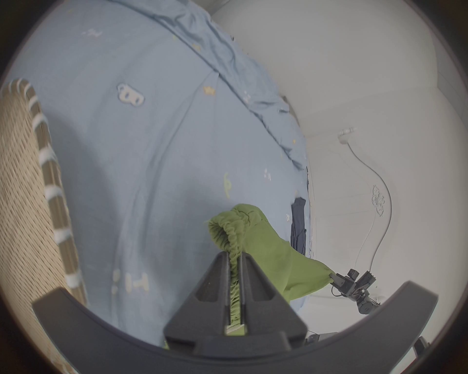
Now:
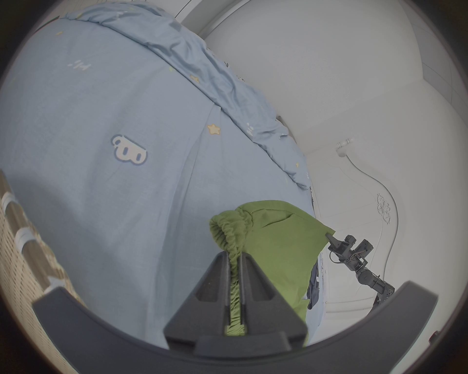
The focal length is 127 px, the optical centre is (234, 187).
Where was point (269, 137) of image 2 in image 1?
[266, 107]
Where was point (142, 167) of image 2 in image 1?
[139, 108]
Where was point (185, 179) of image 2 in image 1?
[175, 123]
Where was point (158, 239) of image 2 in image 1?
[142, 165]
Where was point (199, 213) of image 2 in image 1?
[184, 153]
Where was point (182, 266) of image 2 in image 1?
[160, 194]
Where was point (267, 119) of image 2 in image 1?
[267, 91]
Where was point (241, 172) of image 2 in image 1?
[232, 131]
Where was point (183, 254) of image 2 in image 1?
[163, 183]
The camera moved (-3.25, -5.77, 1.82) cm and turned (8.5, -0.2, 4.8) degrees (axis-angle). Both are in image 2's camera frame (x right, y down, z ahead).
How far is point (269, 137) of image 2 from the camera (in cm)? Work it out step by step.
In image 1: (266, 107)
Lens distortion: too large to triangulate
Estimated depth ≈ 46.8 cm
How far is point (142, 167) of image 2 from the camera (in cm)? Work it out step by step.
In image 1: (139, 108)
Lens distortion: too large to triangulate
Estimated depth ≈ 13.9 cm
